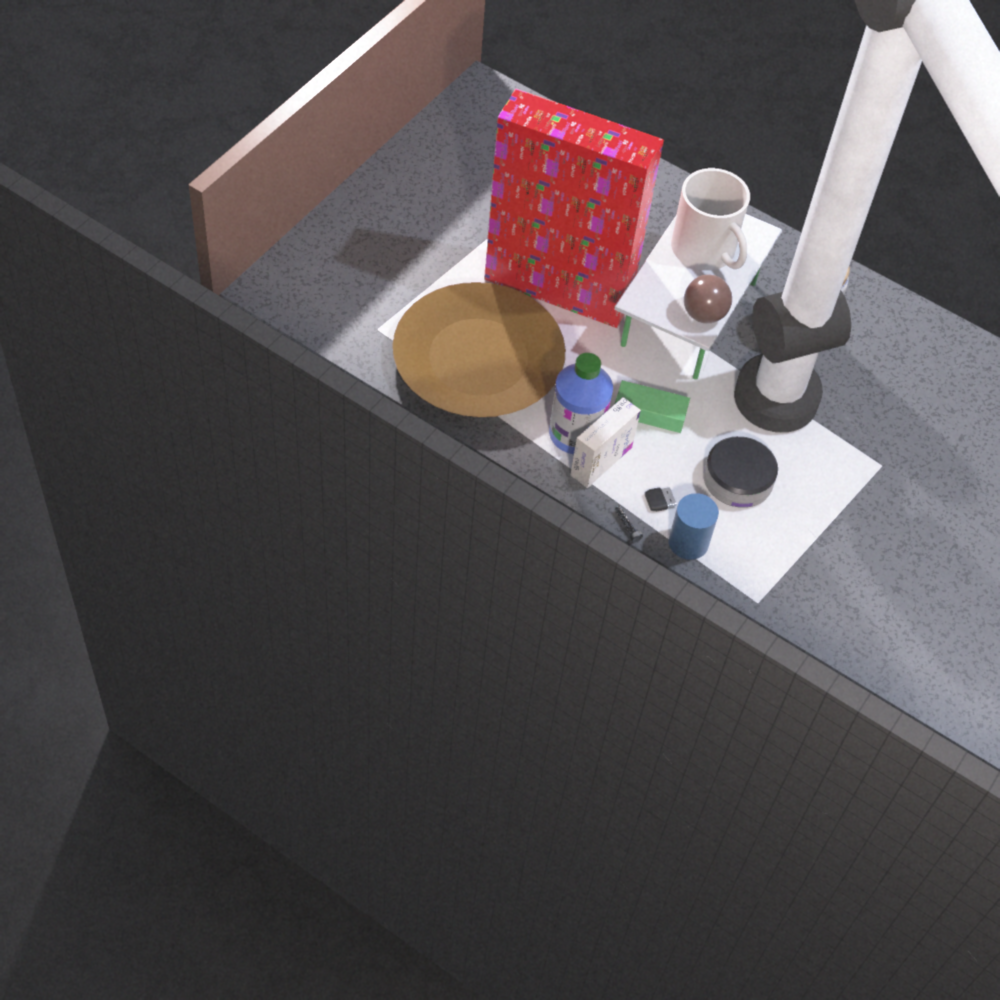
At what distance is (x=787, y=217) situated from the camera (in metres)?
3.294

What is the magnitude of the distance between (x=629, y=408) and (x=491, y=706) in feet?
1.449

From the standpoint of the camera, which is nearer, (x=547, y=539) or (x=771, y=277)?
(x=547, y=539)

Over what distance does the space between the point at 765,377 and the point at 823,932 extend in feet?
2.295

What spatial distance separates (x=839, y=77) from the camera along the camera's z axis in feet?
11.592

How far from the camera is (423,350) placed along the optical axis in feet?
6.849

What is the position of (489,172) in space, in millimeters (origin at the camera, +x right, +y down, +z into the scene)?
(-14, -444, 2279)

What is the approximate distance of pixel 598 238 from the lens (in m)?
2.024

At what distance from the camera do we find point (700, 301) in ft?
6.531

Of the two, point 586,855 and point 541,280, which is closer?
point 586,855

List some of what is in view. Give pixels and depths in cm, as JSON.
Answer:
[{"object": "cylinder", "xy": [693, 526], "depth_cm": 189.4}, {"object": "box", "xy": [568, 205], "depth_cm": 200.2}]

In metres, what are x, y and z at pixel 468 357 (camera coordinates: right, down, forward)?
(-0.039, -0.177, 2.090)

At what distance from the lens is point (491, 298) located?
2.133 m

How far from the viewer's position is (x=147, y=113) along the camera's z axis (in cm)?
333.9

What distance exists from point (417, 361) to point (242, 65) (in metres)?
1.596

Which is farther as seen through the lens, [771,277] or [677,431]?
[771,277]

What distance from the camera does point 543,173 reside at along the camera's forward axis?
1.977 m

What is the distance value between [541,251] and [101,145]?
4.945ft
